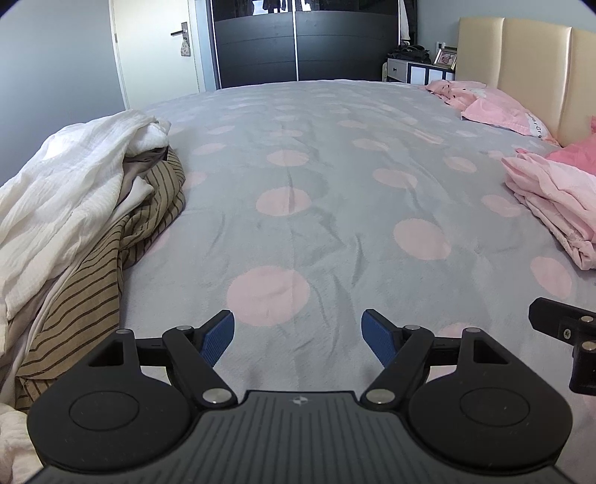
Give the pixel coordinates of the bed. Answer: (317, 156)
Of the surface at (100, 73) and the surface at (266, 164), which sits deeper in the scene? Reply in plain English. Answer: The surface at (100, 73), it's more distant.
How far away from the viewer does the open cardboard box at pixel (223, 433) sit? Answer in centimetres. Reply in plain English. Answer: This image doesn't seem to have an open cardboard box in it.
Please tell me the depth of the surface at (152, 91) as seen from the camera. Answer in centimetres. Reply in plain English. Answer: Somewhere near 199.9 centimetres.
